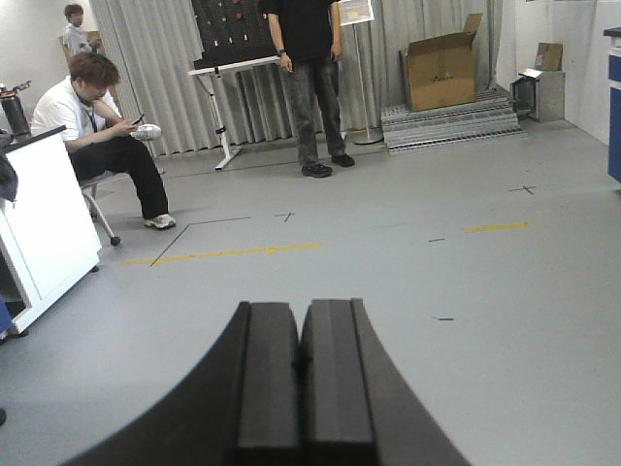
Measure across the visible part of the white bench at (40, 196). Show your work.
Real size ≈ 70.6 cm
Opposite edges: (29, 143), (61, 296)
Apparent size = √((61 − 29)² + (296 − 143)²) = 156 px
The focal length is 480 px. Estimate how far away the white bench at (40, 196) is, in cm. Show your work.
Depth = focal length × real size ÷ apparent size = 480 × 70.6 ÷ 156 = 217.2 cm
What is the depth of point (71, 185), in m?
2.377
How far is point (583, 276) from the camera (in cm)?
171.1
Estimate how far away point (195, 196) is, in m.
3.447
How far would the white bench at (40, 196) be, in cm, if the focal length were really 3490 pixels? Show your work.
Depth = focal length × real size ÷ apparent size = 3490 × 70.6 ÷ 156 = 1579.4 cm
